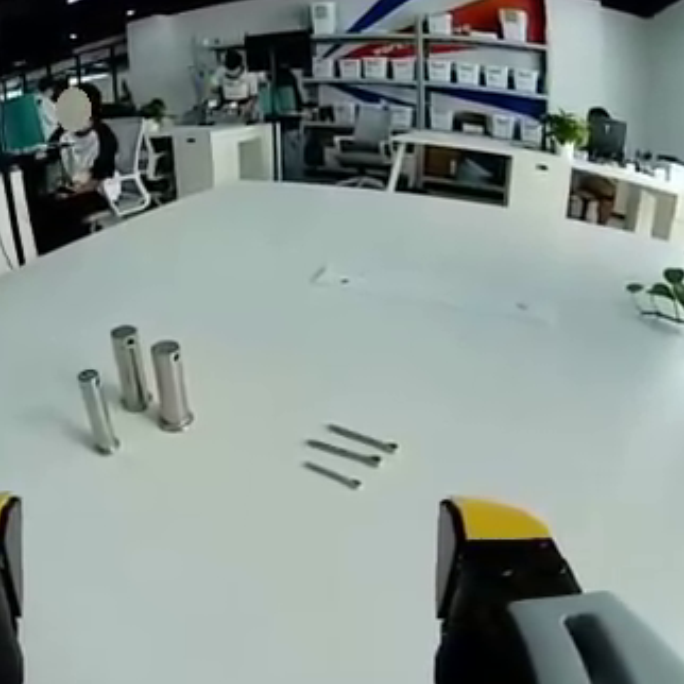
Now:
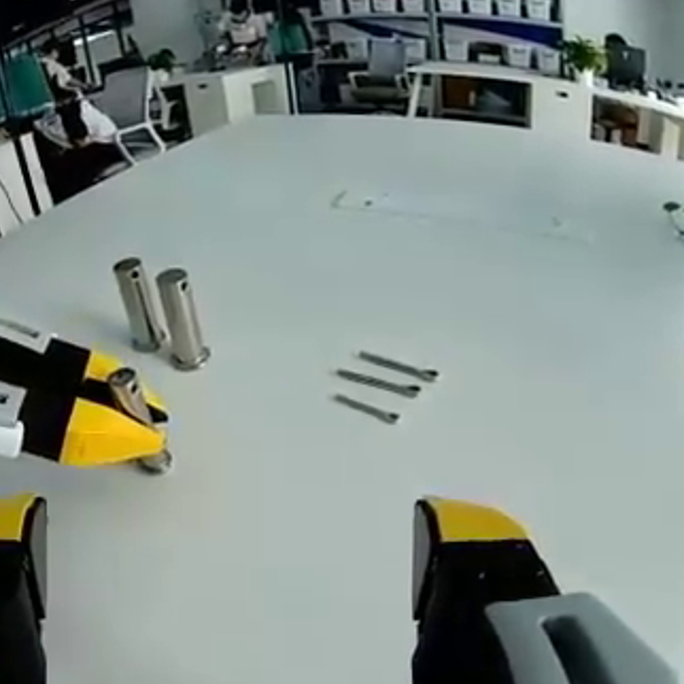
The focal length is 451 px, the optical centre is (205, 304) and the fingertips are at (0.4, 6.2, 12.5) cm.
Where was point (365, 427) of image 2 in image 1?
[331, 493]
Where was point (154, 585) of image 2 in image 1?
[134, 624]
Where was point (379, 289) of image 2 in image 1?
[349, 367]
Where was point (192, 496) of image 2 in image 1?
[171, 551]
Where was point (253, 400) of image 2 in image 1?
[231, 463]
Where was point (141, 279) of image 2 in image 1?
[135, 346]
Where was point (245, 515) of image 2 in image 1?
[220, 565]
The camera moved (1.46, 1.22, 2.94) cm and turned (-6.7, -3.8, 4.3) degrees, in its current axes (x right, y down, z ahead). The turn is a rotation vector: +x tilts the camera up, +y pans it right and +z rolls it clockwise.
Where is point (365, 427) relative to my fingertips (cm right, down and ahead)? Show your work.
Same point in image 1: (331, 493)
Lens distortion: too large to triangulate
Depth ≈ 22.7 cm
Right of the camera ≈ 8.6 cm
Down from the camera ≈ 6.7 cm
From the fingertips = (right, down, depth) − fingertips = (8.6, 6.7, 22.7) − (0.4, 6.2, 12.5) = (8.2, 0.5, 10.2) cm
Would closing now pinch that exact spot? no
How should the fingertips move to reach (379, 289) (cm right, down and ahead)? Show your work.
Same point in image 1: (349, 367)
Lens distortion: too large to triangulate
Depth ≈ 33.7 cm
Right of the camera ≈ 13.7 cm
Down from the camera ≈ -1.2 cm
From the fingertips = (right, down, depth) − fingertips = (13.7, -1.2, 33.7) − (0.4, 6.2, 12.5) = (13.3, -7.4, 21.2) cm
Would closing now pinch that exact spot? no
